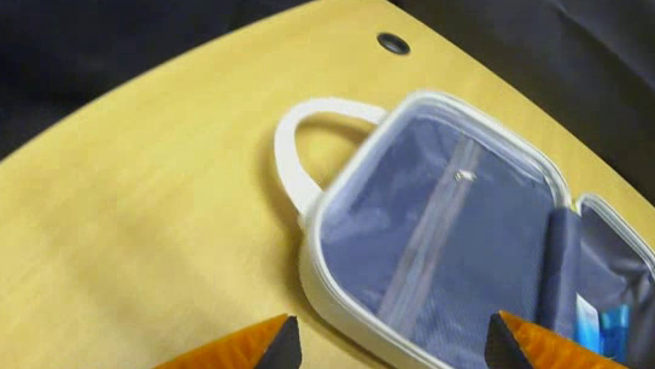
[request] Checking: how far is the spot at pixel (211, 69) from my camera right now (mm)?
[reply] 356 millimetres
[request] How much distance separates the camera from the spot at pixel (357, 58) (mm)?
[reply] 463 millimetres
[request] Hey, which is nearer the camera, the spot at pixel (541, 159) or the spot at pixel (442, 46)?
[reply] the spot at pixel (541, 159)
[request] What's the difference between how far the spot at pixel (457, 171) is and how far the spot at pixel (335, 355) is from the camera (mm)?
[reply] 86 millimetres
